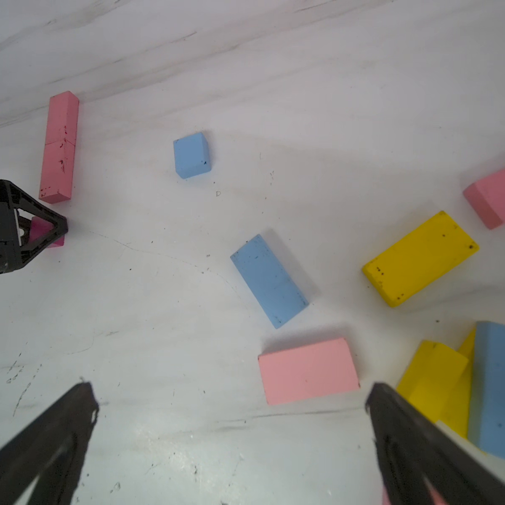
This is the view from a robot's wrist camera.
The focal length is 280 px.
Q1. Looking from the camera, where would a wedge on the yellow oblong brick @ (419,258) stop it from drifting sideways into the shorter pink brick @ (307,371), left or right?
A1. left

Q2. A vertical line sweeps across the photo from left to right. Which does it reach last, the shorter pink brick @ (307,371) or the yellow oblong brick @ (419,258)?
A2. the yellow oblong brick

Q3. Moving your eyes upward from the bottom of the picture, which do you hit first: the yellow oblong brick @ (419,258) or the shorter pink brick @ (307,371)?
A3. the shorter pink brick

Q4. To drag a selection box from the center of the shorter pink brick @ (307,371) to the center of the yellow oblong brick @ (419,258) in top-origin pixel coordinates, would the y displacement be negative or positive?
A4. negative

